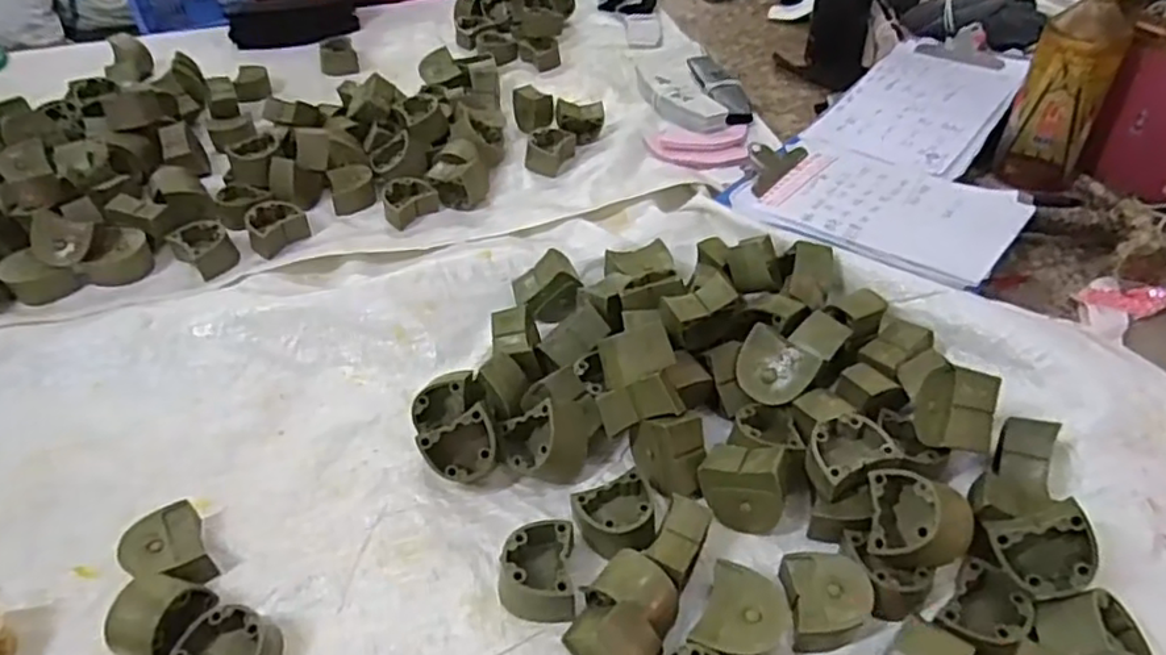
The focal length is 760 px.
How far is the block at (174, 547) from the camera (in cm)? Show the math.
Opposite edges: (117, 558), (212, 558)
Actual size ≈ 5.5 cm
Apparent size = 212 - 117 = 95 px
Distance = focal length * actual size / apparent size = 760 * 5.5 / 95 = 44.0 cm
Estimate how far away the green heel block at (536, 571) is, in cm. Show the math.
Opposite edges: (539, 520), (539, 623)
Actual size ≈ 5.8 cm
Apparent size = 623 - 520 = 103 px
Distance = focal length * actual size / apparent size = 760 * 5.8 / 103 = 42.8 cm
